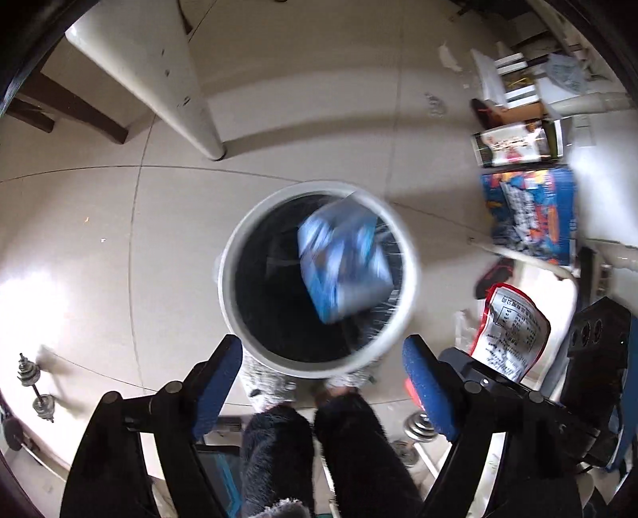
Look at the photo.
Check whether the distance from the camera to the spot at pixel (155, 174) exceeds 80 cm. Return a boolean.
False

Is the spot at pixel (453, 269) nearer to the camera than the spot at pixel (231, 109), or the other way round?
The spot at pixel (231, 109).

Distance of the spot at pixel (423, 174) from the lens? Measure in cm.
57.0 cm.

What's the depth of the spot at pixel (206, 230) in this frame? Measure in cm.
48.6 cm.

